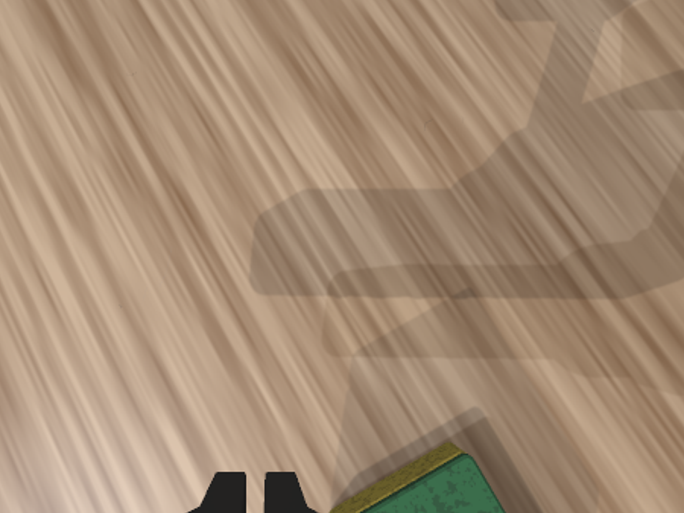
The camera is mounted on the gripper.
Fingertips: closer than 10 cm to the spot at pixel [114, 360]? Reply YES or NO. NO
